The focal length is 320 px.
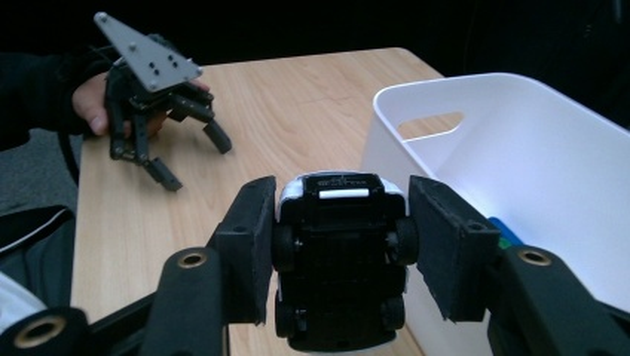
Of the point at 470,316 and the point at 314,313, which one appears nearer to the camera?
the point at 470,316

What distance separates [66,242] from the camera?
36.9 centimetres

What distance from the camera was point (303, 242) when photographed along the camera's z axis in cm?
9.1

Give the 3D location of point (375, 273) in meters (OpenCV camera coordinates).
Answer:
(0.018, 0.028, 0.094)

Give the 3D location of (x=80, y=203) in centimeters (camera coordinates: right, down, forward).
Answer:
(-23.6, 2.6, 32.5)

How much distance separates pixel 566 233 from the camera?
0.965ft

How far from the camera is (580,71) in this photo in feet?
4.962

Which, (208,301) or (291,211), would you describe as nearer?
(208,301)

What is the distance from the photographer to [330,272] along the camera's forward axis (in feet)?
0.306

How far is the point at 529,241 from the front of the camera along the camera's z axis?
32.8 centimetres

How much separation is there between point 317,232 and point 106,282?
263 mm

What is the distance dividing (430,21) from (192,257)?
169.1cm

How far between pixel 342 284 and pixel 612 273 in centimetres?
30.1

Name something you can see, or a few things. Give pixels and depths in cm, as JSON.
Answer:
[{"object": "small toy car", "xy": [338, 260], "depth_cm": 9.3}]

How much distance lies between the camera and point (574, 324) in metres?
0.049

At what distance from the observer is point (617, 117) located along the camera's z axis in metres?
1.742

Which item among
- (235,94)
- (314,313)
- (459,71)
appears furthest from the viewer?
(459,71)
